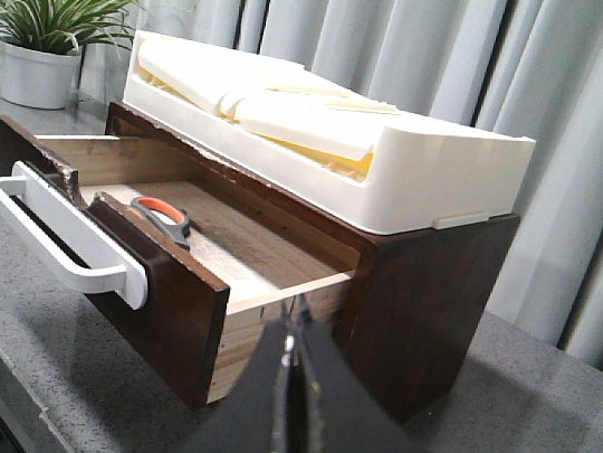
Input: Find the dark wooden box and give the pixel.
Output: (439, 290)
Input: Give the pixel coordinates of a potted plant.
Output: (42, 31)
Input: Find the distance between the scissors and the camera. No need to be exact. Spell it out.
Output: Fifty centimetres
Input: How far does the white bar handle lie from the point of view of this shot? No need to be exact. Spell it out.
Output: Thirty-seven centimetres
